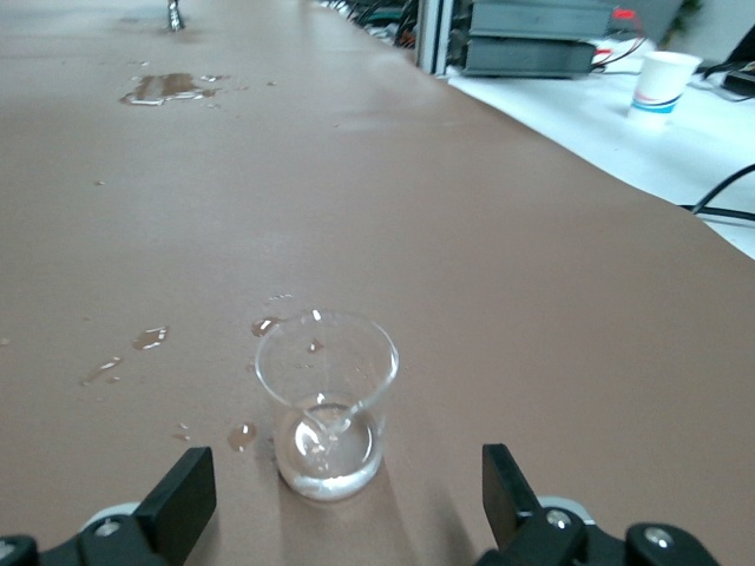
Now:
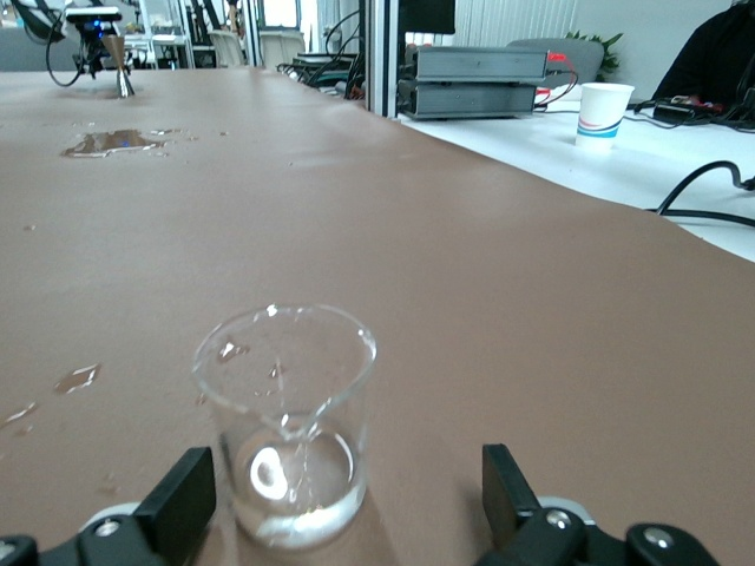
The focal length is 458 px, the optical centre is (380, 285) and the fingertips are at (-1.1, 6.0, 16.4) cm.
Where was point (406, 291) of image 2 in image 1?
[436, 279]
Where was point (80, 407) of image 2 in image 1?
[155, 363]
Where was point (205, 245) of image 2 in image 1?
[255, 214]
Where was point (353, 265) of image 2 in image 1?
[389, 247]
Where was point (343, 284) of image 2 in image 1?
[379, 267]
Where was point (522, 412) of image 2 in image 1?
[526, 408]
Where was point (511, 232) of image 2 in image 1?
[542, 222]
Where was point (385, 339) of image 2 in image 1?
[412, 326]
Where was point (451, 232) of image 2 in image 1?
[484, 218]
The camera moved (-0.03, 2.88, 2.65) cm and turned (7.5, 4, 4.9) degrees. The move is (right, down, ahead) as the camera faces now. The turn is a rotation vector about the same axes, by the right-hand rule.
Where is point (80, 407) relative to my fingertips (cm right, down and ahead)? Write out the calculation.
Match in image 1: (155, 363)
Lens distortion: small
With the camera's turn undone = (155, 363) rotated by (-7.5, -4, -4.9) degrees = (116, 453)
Parallax in y = 453 - 407 = 46 px
Pixels from centre = 453 - 285 = 168 px
Depth = (focal length * move down - pixels from centre * move ahead) / parallax = (458 * 2.88 - 168 * 2.65) / 46 = (1319.04 - 445.2) / 46 = 873.84 / 46 = 19.0 cm
Right of the camera ≈ -12.6 cm
Down from the camera ≈ 5.1 cm
Offset = (right, down, depth) - fingertips = (-12.6, 5.1, 19.0) - (-1.1, 6.0, 16.4) = (-11.5, -0.9, 2.6) cm
Between the fingers? no
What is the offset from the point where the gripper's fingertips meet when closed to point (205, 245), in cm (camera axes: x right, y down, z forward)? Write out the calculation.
Match in image 1: (255, 214)
Lens distortion: small
With the camera's turn undone = (255, 214) rotated by (-7.5, -4, -4.9) degrees = (218, 286)
Parallax in y = 286 - 245 = 41 px
Pixels from centre = 286 - 285 = 1 px
Depth = (focal length * move down - pixels from centre * move ahead) / parallax = (458 * 2.88 - 1 * 2.65) / 41 = (1319.04 - 2.65) / 41 = 1316.39 / 41 = 32.1 cm
Right of the camera = (x - centre x) * depth / focal length = (205 - 380) * 32.1 / 458 = -12.3 cm
Down from the camera = (y - centre y) * depth / focal length = (245 - 285) * 32.1 / 458 = -2.8 cm
Offset = (right, down, depth) - fingertips = (-12.3, -2.8, 32.1) - (-1.1, 6.0, 16.4) = (-11.2, -8.8, 15.7) cm
Between the fingers? no
